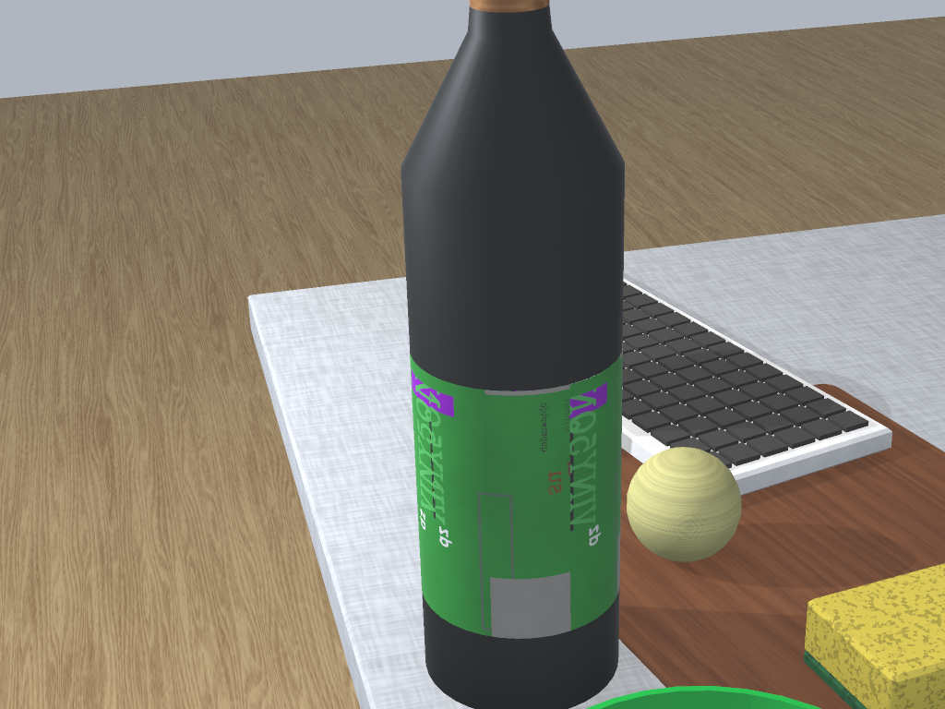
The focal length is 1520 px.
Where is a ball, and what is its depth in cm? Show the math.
Position in the image: (684, 504)
Edges: (643, 464), (724, 545)
Size in pixels = sqrt((724 - 643)^2 + (545 - 464)^2) = 115 px
Physical size ≈ 5.5 cm
Depth = focal length * physical size / size in pixels = 1520 * 5.5 / 115 = 72.7 cm
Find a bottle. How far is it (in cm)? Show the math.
Position in the image: (516, 369)
Edges: (410, 354), (622, 354)
Size in pixels = 622 - 410 = 212 px
Physical size ≈ 8.5 cm
Depth = focal length * physical size / size in pixels = 1520 * 8.5 / 212 = 60.9 cm
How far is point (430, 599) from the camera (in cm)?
65.6
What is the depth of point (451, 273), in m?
0.58
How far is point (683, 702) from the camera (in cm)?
58.3
